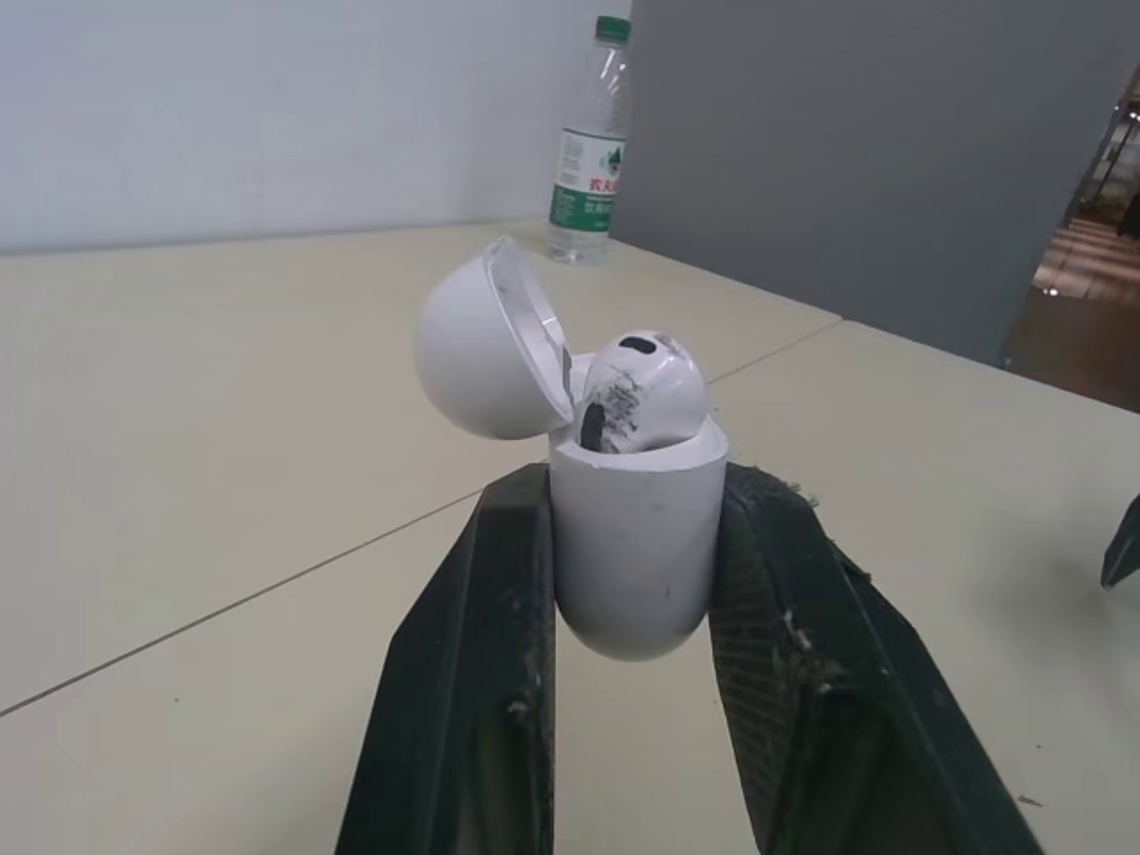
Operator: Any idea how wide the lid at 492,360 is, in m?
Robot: 0.017 m
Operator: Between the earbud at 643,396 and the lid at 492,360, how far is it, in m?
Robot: 0.016 m
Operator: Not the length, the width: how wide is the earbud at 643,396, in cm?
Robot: 1.3 cm
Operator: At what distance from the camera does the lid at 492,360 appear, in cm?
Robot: 7.2 cm
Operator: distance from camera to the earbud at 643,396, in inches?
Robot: 2.9 in
